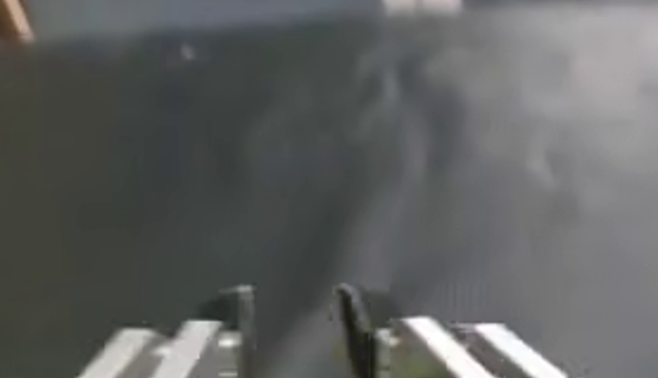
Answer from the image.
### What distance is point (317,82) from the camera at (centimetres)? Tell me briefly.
42 centimeters or so.

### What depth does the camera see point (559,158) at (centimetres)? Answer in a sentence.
That's 33 centimeters.

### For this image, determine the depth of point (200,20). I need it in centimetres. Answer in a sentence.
Point (200,20) sits about 265 centimeters away.

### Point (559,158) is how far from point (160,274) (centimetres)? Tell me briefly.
Best guess: 17 centimeters.

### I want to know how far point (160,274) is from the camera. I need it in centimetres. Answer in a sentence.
Its depth is about 31 centimeters.

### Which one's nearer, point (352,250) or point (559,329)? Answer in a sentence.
That's point (559,329).

